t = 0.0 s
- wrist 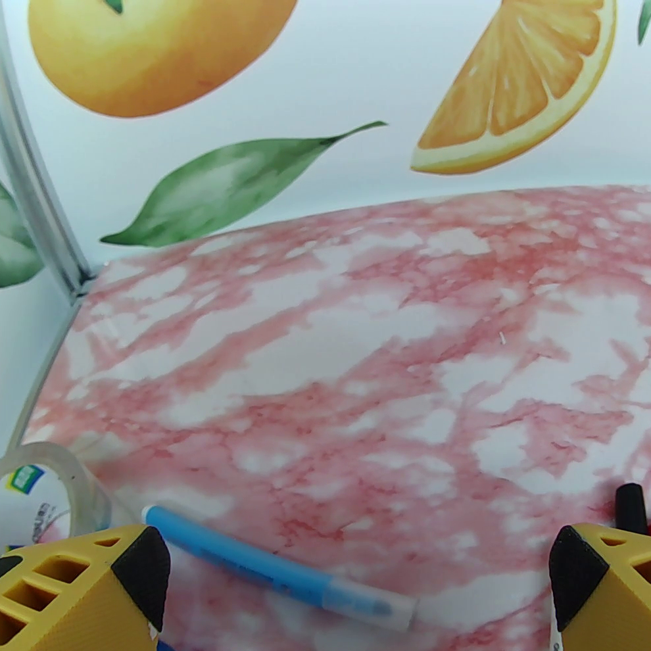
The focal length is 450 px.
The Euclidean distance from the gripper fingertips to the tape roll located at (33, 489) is 188 mm.
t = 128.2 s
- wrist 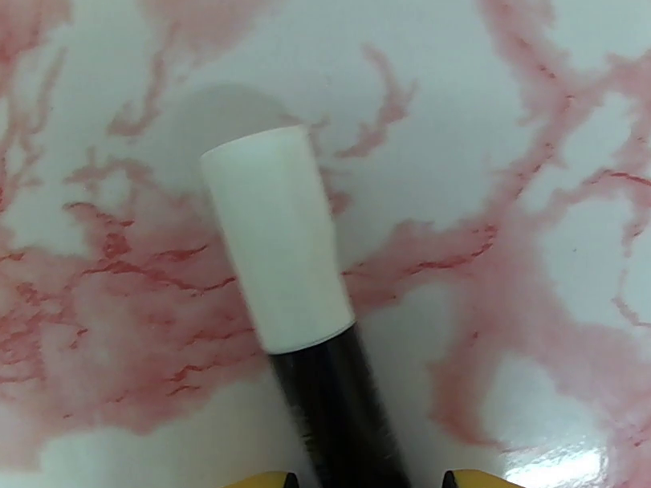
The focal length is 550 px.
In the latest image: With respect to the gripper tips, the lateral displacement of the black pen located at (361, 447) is 3 mm to the right.
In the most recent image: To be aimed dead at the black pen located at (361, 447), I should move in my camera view up.
